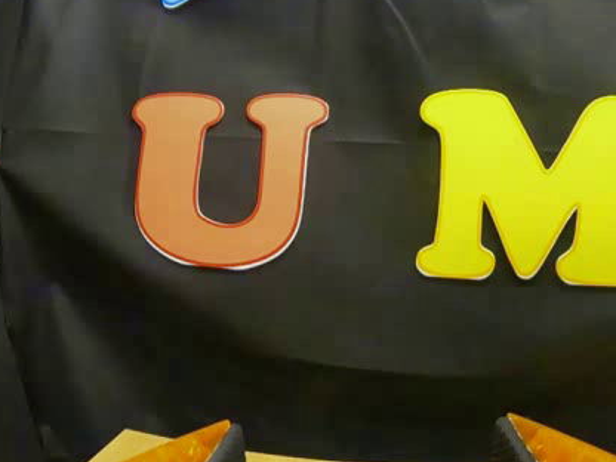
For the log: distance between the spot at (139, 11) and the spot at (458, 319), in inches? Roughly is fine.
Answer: Somewhere around 27 inches.
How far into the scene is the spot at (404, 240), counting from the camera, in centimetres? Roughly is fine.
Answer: The spot at (404, 240) sits about 58 centimetres away.
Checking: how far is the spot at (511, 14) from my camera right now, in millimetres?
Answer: Somewhere near 504 millimetres.
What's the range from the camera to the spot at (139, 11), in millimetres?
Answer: Estimated at 630 millimetres.
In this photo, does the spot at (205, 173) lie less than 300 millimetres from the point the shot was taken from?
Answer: no
